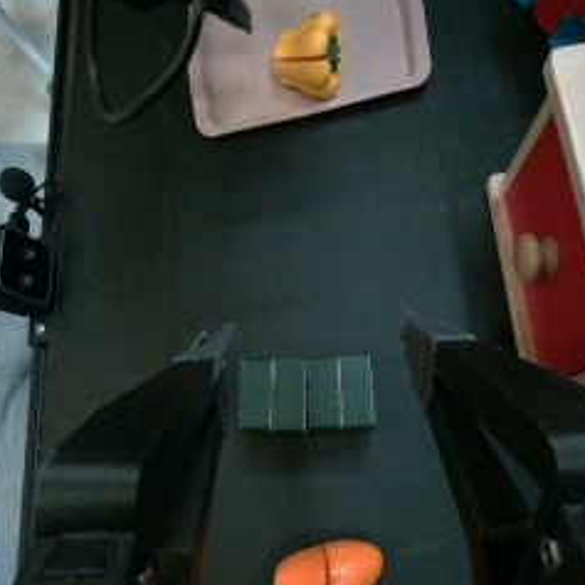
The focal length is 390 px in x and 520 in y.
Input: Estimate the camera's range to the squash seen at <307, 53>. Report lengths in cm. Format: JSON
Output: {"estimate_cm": 33.5}
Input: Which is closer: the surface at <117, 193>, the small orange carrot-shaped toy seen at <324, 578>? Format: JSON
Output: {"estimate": "small orange carrot-shaped toy seen at <324, 578>"}
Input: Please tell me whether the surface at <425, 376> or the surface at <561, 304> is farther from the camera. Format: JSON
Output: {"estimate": "surface at <561, 304>"}
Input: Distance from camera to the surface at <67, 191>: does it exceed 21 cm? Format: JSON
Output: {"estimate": true}
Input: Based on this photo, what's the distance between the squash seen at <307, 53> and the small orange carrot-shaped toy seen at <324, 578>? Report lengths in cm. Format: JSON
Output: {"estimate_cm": 30.2}
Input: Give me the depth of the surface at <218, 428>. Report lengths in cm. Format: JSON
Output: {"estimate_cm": 12.2}
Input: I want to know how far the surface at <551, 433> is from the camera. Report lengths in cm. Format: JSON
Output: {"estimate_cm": 7.2}
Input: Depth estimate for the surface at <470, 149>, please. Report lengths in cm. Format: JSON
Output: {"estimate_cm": 32.7}
